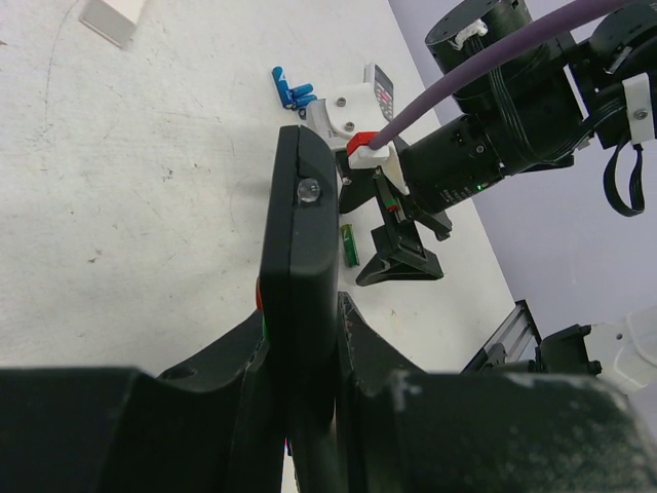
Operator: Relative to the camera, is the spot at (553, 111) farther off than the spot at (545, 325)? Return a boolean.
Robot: False
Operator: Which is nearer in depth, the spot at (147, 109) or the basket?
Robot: I can't see the basket here.
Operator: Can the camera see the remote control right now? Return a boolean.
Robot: True
